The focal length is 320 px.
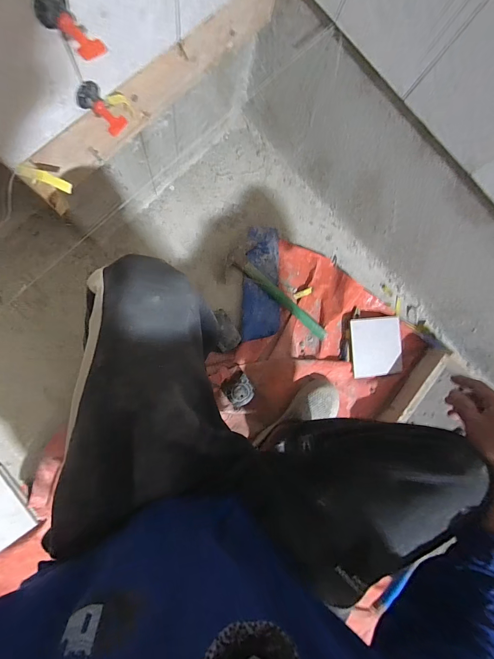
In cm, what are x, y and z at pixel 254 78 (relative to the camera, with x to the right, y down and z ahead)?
(1.7, -54.8, 69.4)

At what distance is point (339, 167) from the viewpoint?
0.707 metres

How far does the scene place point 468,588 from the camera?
351 millimetres

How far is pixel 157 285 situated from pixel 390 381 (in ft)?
2.367

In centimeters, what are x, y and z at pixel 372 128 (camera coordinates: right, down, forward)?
(23.2, -37.2, 58.6)

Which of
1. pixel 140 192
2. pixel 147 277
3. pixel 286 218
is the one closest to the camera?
pixel 147 277

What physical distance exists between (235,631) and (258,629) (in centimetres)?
1.4

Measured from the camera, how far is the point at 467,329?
80.9 cm

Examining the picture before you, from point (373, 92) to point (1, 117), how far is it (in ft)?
1.767

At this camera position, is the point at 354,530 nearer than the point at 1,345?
Yes

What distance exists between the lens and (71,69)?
0.347m

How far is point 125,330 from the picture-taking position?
314mm

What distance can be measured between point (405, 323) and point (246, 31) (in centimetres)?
74.9

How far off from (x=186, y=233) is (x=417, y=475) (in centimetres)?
69.5

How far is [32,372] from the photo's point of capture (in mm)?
762

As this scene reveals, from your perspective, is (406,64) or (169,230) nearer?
(406,64)

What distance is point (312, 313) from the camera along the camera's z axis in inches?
33.04

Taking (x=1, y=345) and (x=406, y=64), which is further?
(x=1, y=345)

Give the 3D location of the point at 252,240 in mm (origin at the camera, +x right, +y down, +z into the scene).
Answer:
(15, -228, 817)

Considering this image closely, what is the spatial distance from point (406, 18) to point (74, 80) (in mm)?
424

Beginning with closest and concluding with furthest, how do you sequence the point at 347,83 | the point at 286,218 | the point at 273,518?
the point at 273,518
the point at 347,83
the point at 286,218

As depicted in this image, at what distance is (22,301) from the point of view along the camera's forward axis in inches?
29.55

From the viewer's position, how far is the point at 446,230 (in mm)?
645
